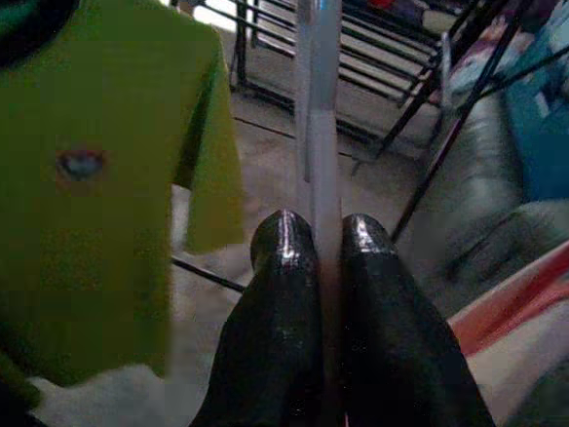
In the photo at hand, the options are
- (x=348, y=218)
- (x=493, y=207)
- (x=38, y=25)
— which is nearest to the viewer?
(x=348, y=218)

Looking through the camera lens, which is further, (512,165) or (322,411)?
(512,165)

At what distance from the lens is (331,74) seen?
0.087 meters

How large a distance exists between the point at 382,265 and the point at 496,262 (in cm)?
64.7

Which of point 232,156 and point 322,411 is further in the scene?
point 232,156

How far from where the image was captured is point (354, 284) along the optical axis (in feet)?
0.234

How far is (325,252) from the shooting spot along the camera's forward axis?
0.266ft

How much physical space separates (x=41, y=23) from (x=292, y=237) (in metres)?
0.235

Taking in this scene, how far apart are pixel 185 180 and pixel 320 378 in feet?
1.064

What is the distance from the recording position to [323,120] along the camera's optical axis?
0.089 m

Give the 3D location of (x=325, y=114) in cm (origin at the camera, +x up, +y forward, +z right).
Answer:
(2.2, 8.9, 0.9)

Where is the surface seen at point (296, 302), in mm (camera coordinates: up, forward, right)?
(-14, 64, 2)

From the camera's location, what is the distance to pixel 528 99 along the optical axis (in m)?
0.852

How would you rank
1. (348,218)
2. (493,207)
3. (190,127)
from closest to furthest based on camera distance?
(348,218) → (190,127) → (493,207)

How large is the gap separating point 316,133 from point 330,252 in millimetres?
27

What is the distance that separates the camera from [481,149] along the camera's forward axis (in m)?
0.842

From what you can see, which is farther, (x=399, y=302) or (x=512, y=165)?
(x=512, y=165)

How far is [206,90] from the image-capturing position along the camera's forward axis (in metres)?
0.303

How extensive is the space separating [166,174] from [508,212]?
1.865 feet

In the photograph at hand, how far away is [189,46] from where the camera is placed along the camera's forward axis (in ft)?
0.904

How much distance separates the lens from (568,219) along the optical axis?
532 millimetres

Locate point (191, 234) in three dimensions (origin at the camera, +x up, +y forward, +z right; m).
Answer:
(-0.021, 0.385, -0.091)
